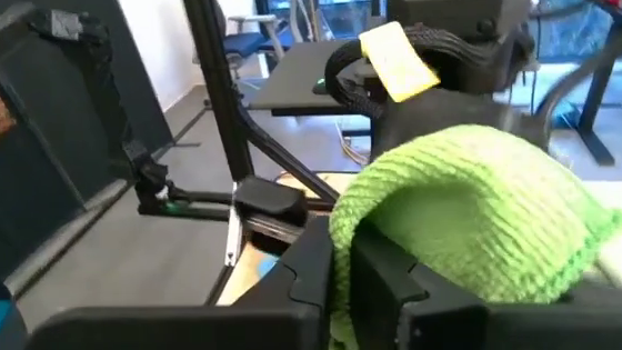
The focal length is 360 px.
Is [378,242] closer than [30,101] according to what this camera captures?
Yes

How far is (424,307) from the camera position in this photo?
5.7 cm

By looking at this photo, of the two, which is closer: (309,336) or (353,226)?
(309,336)

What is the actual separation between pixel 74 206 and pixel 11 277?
0.51 metres

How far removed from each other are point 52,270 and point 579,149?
10.567ft

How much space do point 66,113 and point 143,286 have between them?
1153 millimetres

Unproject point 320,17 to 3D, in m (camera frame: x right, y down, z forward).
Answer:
(0.074, -1.242, 2.804)

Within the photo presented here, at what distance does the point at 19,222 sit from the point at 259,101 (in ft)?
5.68

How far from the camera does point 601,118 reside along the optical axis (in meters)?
2.56

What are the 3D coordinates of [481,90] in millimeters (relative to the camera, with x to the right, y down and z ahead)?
(90, -45, 190)

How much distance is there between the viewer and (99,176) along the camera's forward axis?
93.67 inches

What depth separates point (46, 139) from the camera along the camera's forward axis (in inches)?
78.69

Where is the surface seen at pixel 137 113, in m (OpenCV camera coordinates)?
(-1.273, -0.448, 2.597)

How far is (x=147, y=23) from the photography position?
2940 millimetres

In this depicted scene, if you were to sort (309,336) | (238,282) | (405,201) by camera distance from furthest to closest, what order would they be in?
(238,282) → (405,201) → (309,336)

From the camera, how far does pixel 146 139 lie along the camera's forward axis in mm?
2712

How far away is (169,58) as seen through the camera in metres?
3.27

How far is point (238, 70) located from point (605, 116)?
292.7cm

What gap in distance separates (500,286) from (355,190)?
41 millimetres

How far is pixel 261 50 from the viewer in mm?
3219

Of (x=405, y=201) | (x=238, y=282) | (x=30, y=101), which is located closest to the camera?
(x=405, y=201)

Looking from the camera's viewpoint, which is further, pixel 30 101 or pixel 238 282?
pixel 30 101

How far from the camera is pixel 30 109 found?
1.90 metres
